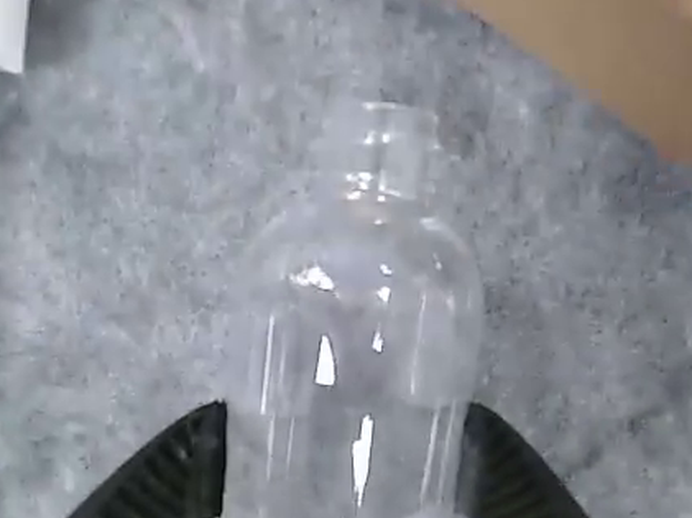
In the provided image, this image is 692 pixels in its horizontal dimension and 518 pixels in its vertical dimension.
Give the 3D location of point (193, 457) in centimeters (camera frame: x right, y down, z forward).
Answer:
(-2.4, 3.1, 11.4)

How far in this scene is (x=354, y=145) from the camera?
5.40 inches

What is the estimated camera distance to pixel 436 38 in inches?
5.32

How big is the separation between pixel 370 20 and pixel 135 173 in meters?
0.05

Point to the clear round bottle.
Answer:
(347, 459)

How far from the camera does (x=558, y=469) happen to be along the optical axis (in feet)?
0.48

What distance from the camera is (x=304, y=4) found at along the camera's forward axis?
134mm

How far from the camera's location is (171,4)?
0.437ft

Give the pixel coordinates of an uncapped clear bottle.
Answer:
(364, 298)

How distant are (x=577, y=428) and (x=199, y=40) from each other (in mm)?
102

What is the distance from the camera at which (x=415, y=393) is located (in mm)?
133

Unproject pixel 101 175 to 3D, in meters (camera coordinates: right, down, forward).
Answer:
(-0.044, -0.015, 0.136)

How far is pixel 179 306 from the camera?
0.14m

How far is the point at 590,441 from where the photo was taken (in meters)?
0.15

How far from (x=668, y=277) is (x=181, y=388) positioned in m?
0.10

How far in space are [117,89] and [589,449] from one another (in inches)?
4.44
